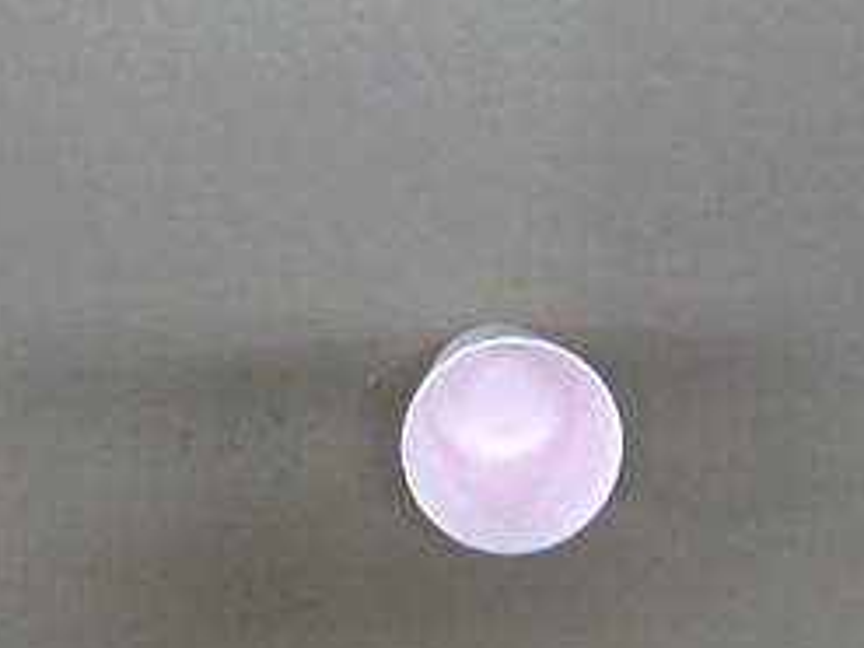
| breadth of the pink cup | 8.3 cm |
| the pink cup z distance from camera | 53.3 cm |
